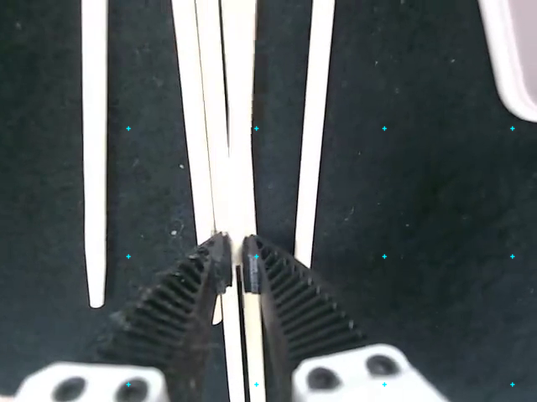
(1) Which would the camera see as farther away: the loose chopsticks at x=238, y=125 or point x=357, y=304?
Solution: point x=357, y=304
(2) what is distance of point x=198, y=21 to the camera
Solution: 10.5 cm
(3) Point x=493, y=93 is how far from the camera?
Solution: 12.3 cm
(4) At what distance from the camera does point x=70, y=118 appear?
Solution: 11.0 cm
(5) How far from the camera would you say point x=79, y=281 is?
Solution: 12.7 cm
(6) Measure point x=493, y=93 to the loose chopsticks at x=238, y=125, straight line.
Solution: 8.2 cm
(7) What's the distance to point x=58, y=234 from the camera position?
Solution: 12.1 cm
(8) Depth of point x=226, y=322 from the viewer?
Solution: 13.7 cm
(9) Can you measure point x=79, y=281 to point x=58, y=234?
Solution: 1.8 cm
